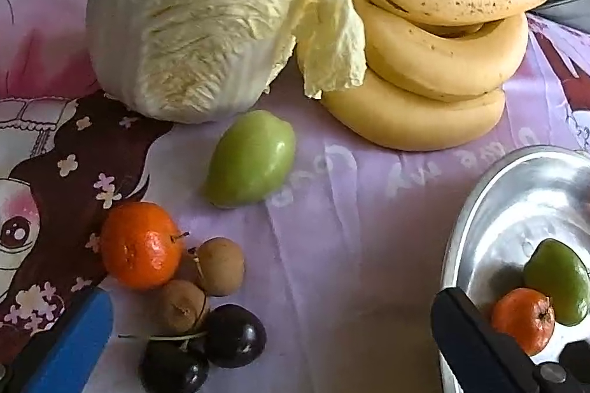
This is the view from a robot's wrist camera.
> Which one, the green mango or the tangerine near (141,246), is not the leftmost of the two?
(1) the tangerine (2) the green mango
2
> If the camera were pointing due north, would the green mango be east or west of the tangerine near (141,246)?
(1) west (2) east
2
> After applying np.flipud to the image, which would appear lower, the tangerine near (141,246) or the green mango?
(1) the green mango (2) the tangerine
1
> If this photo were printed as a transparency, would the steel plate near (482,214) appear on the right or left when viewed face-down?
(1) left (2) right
1
